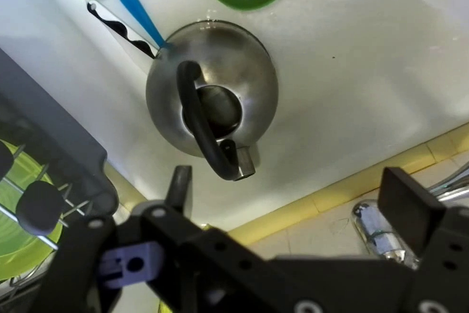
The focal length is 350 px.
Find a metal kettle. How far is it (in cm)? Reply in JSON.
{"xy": [213, 79], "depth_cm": 43.3}
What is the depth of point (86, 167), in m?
0.405
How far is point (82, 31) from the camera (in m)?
0.499
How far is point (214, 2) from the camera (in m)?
0.495
